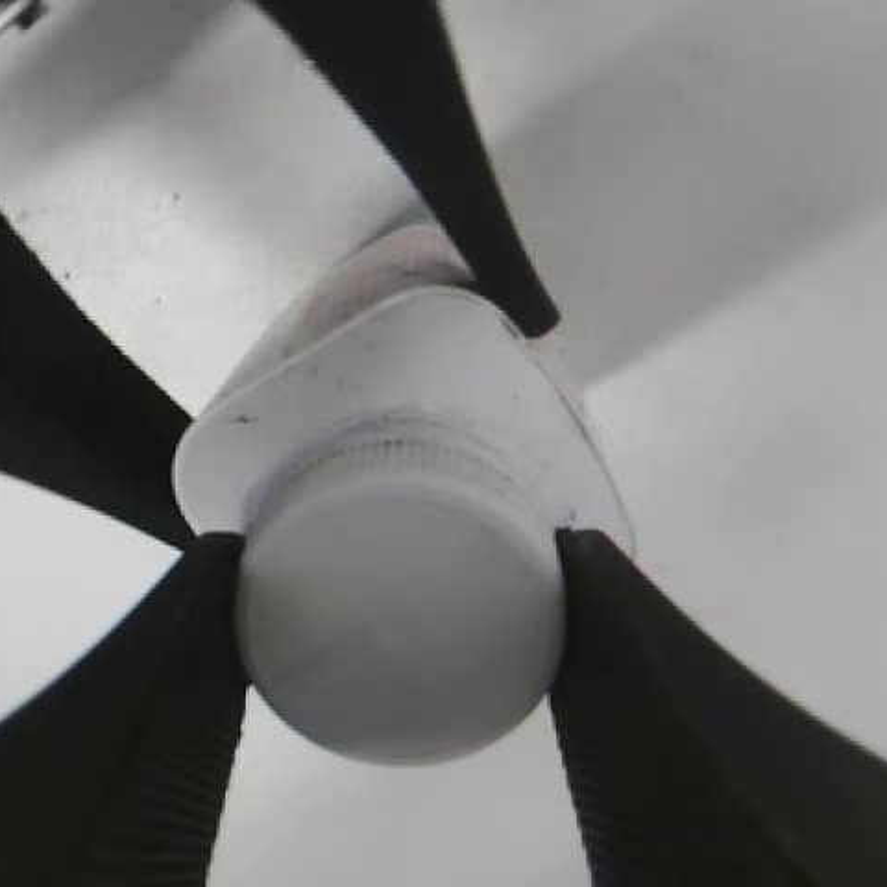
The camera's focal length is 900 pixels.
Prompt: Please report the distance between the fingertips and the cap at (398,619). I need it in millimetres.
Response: The fingertips are 22 millimetres from the cap at (398,619).

